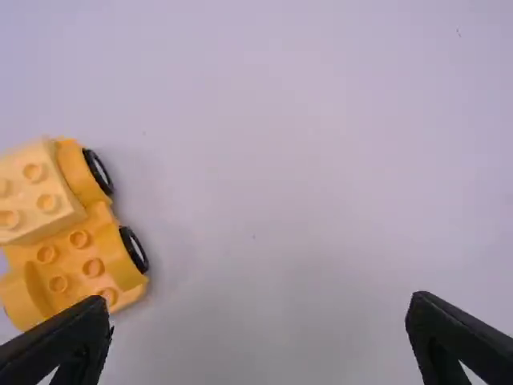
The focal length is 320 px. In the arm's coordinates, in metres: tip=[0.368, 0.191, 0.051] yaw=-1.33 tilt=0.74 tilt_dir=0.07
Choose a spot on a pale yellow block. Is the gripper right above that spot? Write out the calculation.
Pale yellow block: pixel (36, 193)
Going straight down, the gripper lands at: (237, 299)
Error right in the picture ≈ -0.095 m
Error up in the picture ≈ 0.048 m
Picture right, in the arm's axes = (cos(yaw), sin(yaw)) = (cos(-1.33), sin(-1.33)) = (0.238, -0.971)
Picture up, in the arm's axes = (-sin(yaw), cos(yaw)) = (0.971, 0.238)
Move = error right × picture right + error up × picture up = -0.095 × (0.238, -0.971) + 0.048 × (0.971, 0.238) = (0.024, 0.104) m
New position = tip + move = (0.368, 0.191) + (0.024, 0.104) = (0.392, 0.295) m
Length of the move = √(0.024² + 0.104²) = 0.107 m
Lined up (within 0.02 m)? 0.107 ≥ 0.02, so no
